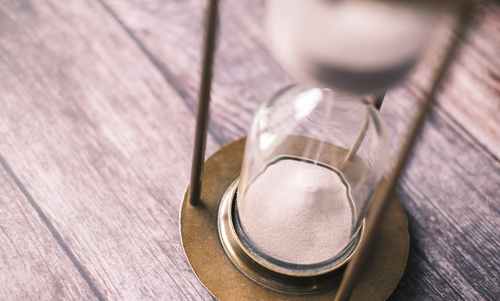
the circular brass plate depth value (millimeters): 233
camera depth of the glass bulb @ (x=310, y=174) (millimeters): 253
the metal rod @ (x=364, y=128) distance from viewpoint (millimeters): 249
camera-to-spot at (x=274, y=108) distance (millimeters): 240
